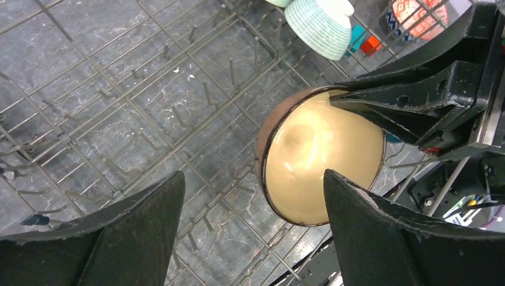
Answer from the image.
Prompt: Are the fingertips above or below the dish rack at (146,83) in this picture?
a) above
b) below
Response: b

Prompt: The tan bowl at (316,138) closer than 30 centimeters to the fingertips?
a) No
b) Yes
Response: b

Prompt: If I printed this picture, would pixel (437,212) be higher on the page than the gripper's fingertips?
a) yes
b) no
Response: b

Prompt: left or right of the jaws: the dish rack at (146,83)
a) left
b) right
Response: a

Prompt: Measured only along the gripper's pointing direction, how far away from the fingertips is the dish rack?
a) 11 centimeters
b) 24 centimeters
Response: b

